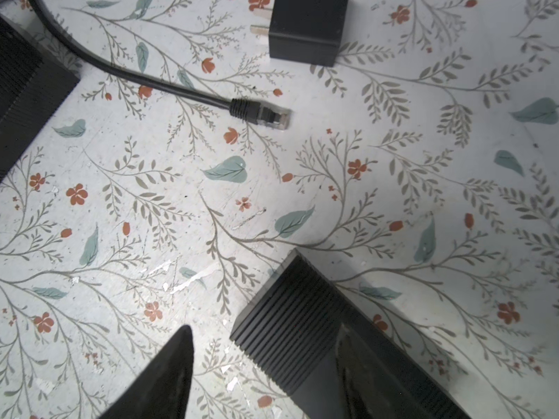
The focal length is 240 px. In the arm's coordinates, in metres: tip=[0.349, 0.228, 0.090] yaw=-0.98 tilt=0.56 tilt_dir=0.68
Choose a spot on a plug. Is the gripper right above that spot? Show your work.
Plug: pixel (304, 32)
Where the gripper would land: (267, 299)
Offset right in the image ≈ 0.025 m
Offset up in the image ≈ 0.161 m
Image right, in the arm's axes = (cos(yaw), sin(yaw)) = (cos(-0.98), sin(-0.98)) = (0.557, -0.830)
Image up, in the arm's axes = (-sin(yaw), cos(yaw)) = (0.830, 0.557)
Move = offset right × image right + offset up × image up = 0.025 × (0.557, -0.830) + 0.161 × (0.830, 0.557) = (0.148, 0.069) m
Target = tip + move = (0.349, 0.228) + (0.148, 0.069) = (0.497, 0.297) m
Length of the move = √(0.148² + 0.069²) = 0.163 m
Lined up (within 0.02 m)? 0.163 ≥ 0.02, so no
